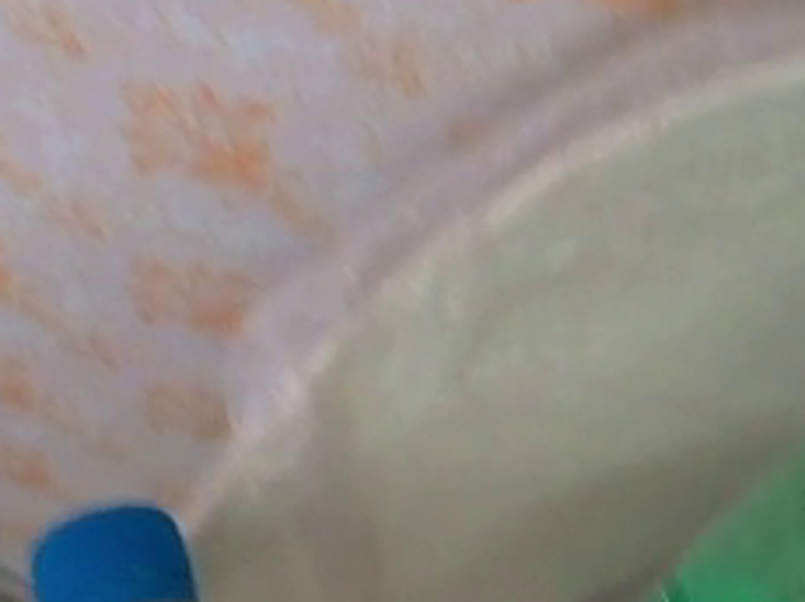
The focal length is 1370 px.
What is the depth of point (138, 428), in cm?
59.4
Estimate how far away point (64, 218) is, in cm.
46.1
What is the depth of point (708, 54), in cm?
24.1
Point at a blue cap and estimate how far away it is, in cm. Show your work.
Position in the image: (110, 565)
Opposite edges: (34, 585), (188, 552)
Size in the image = √((188 − 34)² + (585 − 552)²) = 157 px
Real size ≈ 2.9 cm
Depth = focal length × real size ÷ size in the image = 1370 × 2.9 ÷ 157 = 25.3 cm
